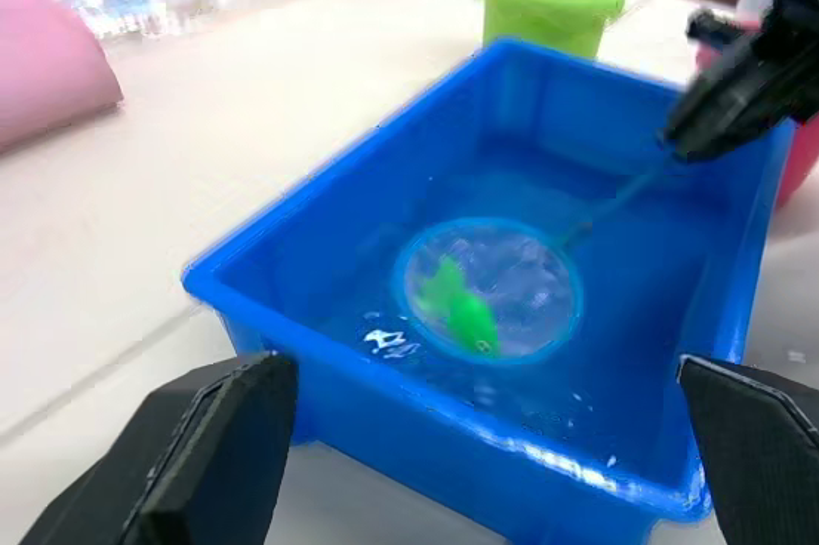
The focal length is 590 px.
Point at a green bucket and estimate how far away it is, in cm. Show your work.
Pixel: (565, 18)
Edge pixels: (485, 21), (609, 21)
Size in pixels = 609 - 485 = 124 px
Actual size ≈ 9.5 cm
Distance = focal length × actual size / size in pixels = 590 × 9.5 / 124 = 45.2 cm
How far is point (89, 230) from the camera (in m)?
0.33
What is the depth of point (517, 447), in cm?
17.1
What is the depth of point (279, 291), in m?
0.25
